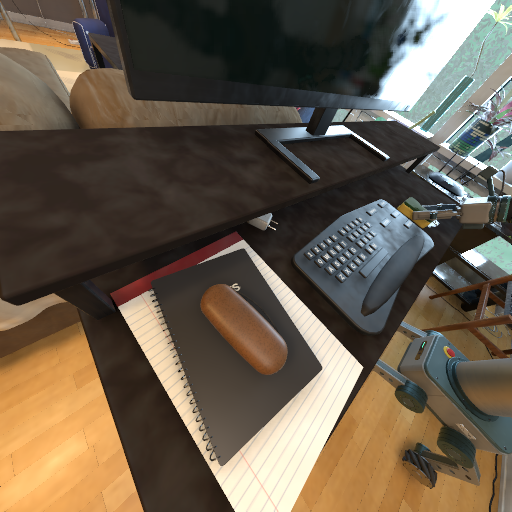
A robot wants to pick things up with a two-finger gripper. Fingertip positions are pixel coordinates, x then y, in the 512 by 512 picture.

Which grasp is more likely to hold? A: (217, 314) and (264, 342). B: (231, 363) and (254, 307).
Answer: B

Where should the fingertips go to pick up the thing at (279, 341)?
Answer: [[220, 351], [258, 309]]

